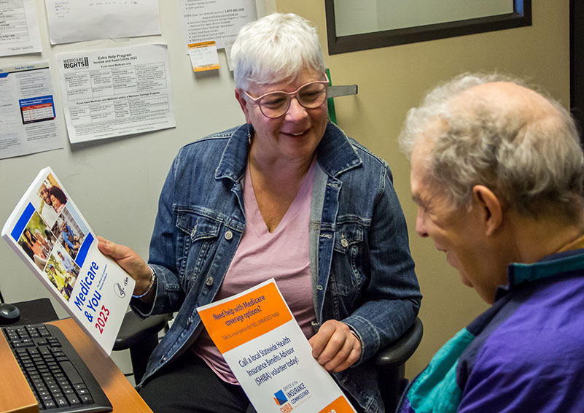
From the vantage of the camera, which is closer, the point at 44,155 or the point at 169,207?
the point at 169,207

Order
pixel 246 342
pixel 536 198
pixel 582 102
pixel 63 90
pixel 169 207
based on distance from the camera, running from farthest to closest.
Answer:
pixel 582 102 > pixel 63 90 > pixel 169 207 > pixel 246 342 > pixel 536 198

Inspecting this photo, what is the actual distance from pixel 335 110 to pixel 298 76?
2.62ft

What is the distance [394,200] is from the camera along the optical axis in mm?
1504

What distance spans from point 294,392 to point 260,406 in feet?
0.24

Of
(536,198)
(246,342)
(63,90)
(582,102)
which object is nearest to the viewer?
(536,198)

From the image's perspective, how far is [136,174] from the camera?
198 centimetres

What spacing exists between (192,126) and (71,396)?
3.63 feet

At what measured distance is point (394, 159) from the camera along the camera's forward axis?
7.52 ft

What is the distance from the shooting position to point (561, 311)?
2.49ft

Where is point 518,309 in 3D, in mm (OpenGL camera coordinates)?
(288, -130, -794)

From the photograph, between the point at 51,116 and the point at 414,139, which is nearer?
the point at 414,139

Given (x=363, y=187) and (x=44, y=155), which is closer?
(x=363, y=187)

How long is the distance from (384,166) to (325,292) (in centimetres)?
34

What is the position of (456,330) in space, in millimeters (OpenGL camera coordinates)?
(663, -499, -2527)

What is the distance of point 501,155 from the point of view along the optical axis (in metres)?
0.78

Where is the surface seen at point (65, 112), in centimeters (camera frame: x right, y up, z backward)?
(-67, 28, -185)

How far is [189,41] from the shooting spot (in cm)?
197

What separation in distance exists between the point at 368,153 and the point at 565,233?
760 mm

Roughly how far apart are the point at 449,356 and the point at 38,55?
146cm

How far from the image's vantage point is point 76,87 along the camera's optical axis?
1.86 metres

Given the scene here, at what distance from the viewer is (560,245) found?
0.81 meters

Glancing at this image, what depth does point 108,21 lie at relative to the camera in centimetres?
186
